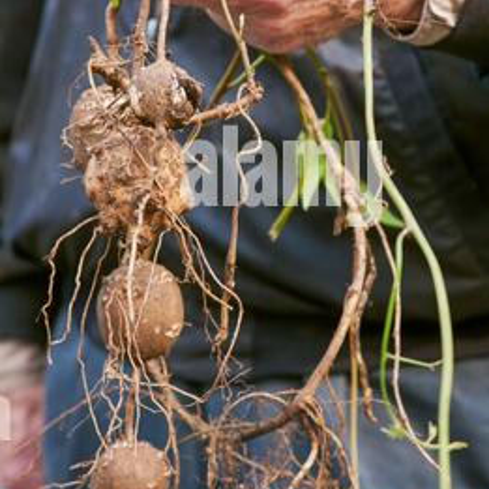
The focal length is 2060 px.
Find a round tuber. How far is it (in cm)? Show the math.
Pixel: (137, 182)
Endpoints: (128, 128), (148, 242)
Size in pixels = sqrt((148 - 128)^2 + (242 - 128)^2) = 116 px
True size ≈ 5.5 cm
Depth = focal length * true size / size in pixels = 2060 * 5.5 / 116 = 97.7 cm
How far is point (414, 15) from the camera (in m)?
1.19
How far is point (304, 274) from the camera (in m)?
1.33
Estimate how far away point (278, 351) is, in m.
1.35
